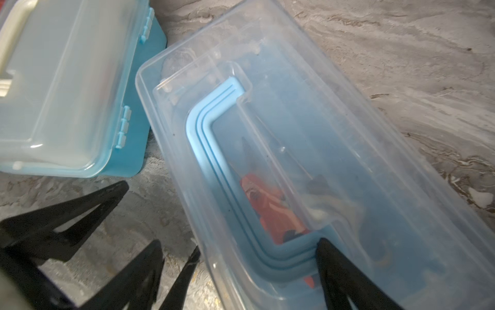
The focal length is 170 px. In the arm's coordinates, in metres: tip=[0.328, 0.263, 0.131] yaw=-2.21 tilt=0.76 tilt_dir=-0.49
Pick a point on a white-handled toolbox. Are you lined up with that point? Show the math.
White-handled toolbox: pixel (66, 93)
Spot straight below the gripper: (255, 227)
Gap right in the picture ≈ -0.181 m
Gap up in the picture ≈ 0.121 m
Picture right, in the arm's axes = (cos(yaw), sin(yaw)) = (cos(-2.21), sin(-2.21)) = (-0.597, -0.803)
Picture up, in the arm's axes = (-sin(yaw), cos(yaw)) = (0.803, -0.597)
Move = gap right × picture right + gap up × picture up = -0.181 × (-0.597, -0.803) + 0.121 × (0.803, -0.597) = (0.205, 0.073) m
New position = tip + move = (0.328, 0.263) + (0.205, 0.073) = (0.533, 0.336) m
Length of the move = √(0.205² + 0.073²) = 0.218 m
Lined up (within 0.02 m)? 0.218 ≥ 0.02, so no
